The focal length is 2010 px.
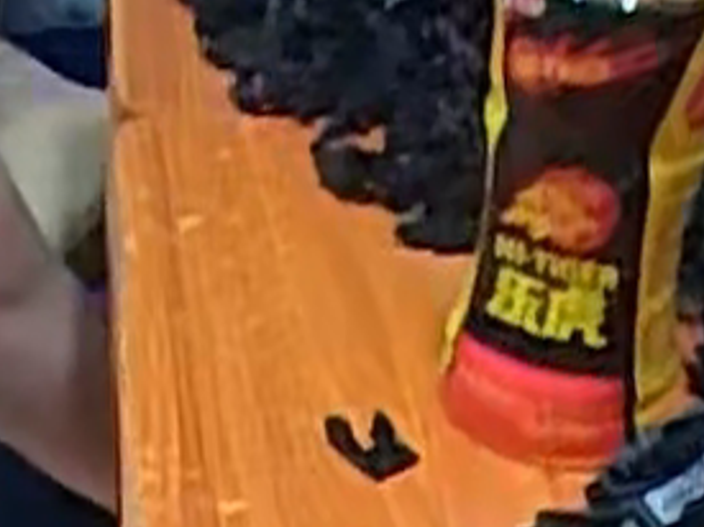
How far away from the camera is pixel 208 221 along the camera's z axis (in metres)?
0.706

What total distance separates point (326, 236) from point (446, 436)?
0.439ft

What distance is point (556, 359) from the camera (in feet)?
1.917

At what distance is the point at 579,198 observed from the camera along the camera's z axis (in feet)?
1.848

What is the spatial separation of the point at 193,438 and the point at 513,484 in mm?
96

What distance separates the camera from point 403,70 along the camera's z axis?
811mm

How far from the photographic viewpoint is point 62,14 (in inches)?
74.64

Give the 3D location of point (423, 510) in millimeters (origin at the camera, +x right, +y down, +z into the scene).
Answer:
(21, 71, 584)

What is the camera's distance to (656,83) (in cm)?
54.1

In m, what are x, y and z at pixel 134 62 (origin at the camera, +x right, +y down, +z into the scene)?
(-0.093, -0.086, 0.854)

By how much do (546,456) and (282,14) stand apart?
339 millimetres

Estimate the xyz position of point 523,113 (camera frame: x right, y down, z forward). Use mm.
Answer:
(48, -42, 557)

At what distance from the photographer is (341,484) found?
582mm

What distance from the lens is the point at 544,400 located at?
23.23 inches

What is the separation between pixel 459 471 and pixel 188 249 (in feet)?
0.487

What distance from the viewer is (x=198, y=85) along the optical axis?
2.747 ft

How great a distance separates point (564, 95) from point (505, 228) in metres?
0.049
